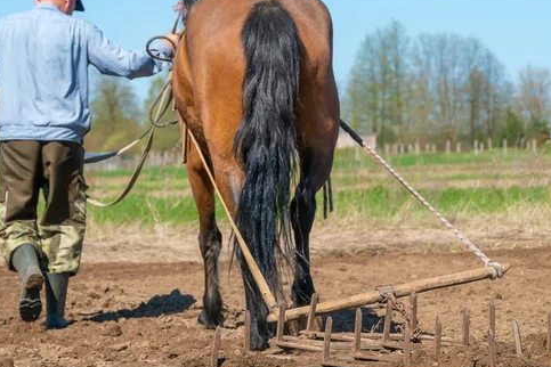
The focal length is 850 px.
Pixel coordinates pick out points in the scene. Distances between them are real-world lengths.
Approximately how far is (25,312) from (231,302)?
1900 millimetres

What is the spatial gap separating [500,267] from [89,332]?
264cm

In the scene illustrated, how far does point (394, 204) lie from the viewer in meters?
11.5

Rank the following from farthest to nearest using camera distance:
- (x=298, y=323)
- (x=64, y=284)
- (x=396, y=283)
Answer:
(x=396, y=283) → (x=64, y=284) → (x=298, y=323)

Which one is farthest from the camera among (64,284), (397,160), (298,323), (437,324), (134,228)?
(397,160)

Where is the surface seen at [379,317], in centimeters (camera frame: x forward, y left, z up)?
(578, -70, -91)

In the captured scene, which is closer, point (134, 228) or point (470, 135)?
point (134, 228)

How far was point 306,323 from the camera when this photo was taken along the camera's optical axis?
4506 millimetres

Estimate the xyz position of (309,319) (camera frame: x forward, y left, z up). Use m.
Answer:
(3.87, -0.16, -0.62)

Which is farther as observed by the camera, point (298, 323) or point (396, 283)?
point (396, 283)

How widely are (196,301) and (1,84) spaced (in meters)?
2.34

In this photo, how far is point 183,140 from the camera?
5310mm

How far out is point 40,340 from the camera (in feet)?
17.0

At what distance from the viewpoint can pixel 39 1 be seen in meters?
5.42

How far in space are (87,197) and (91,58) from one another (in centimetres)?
99

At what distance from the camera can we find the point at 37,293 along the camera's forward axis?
5055 mm

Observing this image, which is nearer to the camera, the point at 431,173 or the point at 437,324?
the point at 437,324

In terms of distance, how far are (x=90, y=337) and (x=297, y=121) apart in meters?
1.95

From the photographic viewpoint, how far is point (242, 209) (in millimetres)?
4156

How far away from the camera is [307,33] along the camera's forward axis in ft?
14.0

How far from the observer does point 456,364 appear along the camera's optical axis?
140 inches

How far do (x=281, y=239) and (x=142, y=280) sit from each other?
3285 mm

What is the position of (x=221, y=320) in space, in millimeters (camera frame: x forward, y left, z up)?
(5531, 348, -892)
